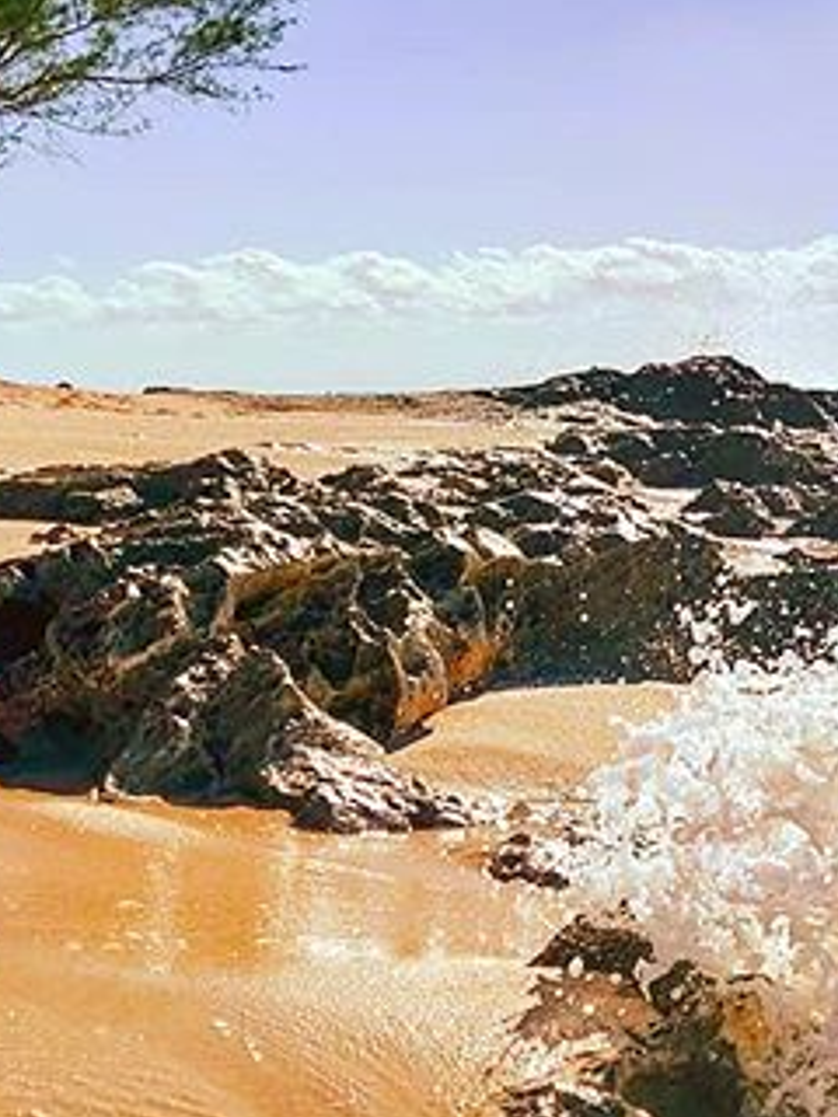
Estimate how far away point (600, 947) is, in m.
3.449
